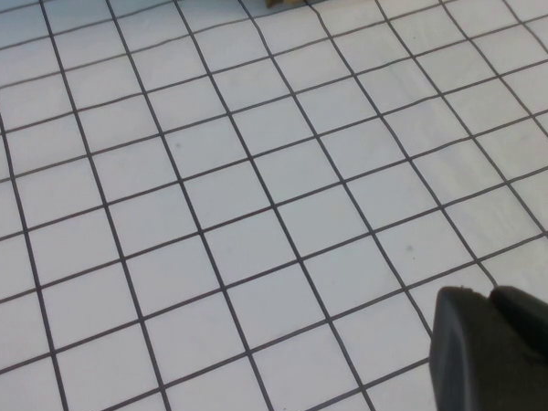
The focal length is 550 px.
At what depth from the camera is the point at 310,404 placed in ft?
0.92

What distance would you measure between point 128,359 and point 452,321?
0.22 metres

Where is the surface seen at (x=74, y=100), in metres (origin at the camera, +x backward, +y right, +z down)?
(-0.370, -0.133, -0.070)

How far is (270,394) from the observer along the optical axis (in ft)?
0.92

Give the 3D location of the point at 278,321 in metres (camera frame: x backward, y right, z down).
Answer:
(-0.299, 0.002, 0.063)

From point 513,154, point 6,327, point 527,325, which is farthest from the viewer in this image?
point 513,154

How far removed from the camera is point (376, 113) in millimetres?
372

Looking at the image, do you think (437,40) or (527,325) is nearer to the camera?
(527,325)

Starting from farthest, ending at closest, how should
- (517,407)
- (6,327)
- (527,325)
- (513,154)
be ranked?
1. (513,154)
2. (6,327)
3. (527,325)
4. (517,407)

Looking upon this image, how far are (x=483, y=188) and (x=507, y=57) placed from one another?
0.12 meters

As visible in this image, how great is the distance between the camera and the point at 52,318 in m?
0.30

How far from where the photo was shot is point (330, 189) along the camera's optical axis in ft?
1.12

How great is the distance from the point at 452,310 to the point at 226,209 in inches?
9.26

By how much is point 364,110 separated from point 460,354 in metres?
0.30

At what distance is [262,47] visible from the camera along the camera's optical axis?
39.8cm

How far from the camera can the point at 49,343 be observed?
0.953 feet

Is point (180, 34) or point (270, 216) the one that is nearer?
point (270, 216)

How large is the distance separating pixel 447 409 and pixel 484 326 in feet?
0.06

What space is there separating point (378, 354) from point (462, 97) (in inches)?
7.49

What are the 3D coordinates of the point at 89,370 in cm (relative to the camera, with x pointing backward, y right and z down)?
(-28.4, -9.5, 8.5)

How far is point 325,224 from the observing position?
1.081 ft

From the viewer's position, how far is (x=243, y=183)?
0.34 metres

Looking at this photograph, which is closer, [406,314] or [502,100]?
[406,314]
